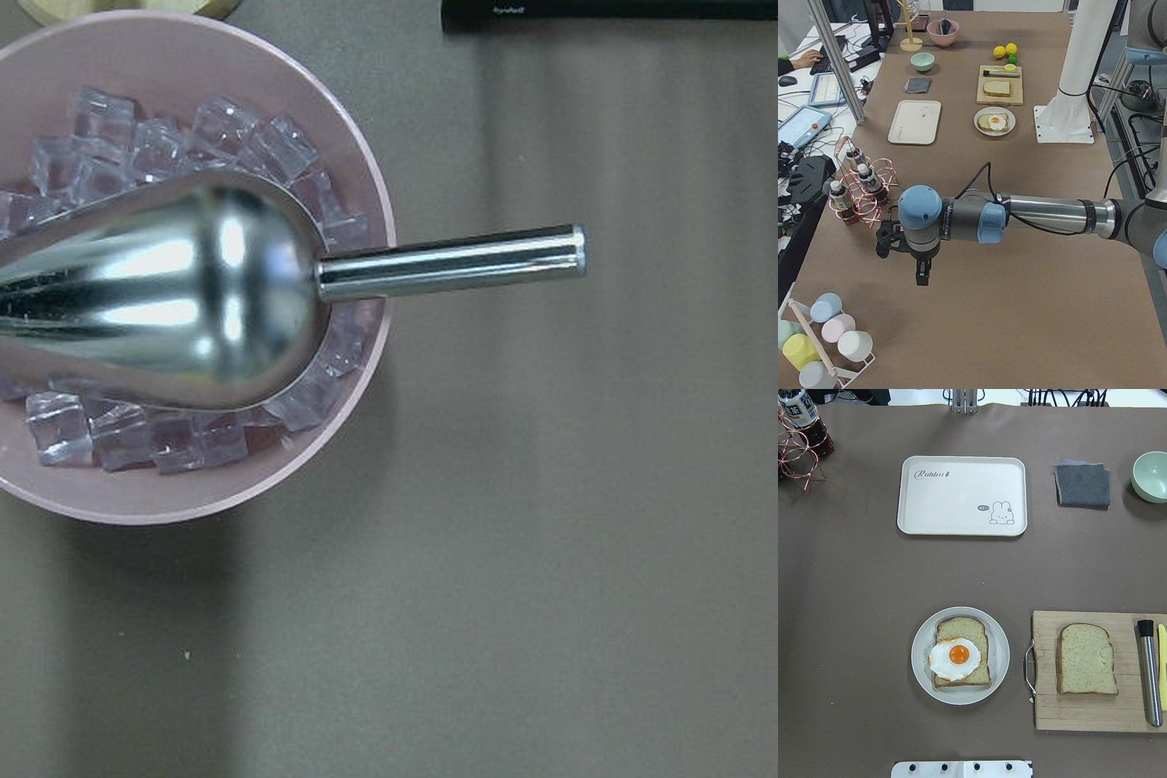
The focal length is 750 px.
Prompt: How far off is the shiny metal scoop at (155, 299) from whoever took this picture?
Response: 10.7 inches

Prompt: What is the distance between the camera and the point at (284, 742)?
Response: 14.7 inches

Prompt: Can you tell how far the point at (297, 225) is from the camera?
Response: 10.8 inches

Prompt: Depth estimate for the point at (550, 312), please.
Response: 15.3 inches

Prompt: Q: distance between the shiny metal scoop at (155, 299) and the point at (682, 249)?
Response: 10.5 inches

Prompt: depth of the point at (494, 139)
Response: 15.3 inches

Prompt: The point at (638, 412) from the point at (341, 581), distance?
Response: 6.8 inches

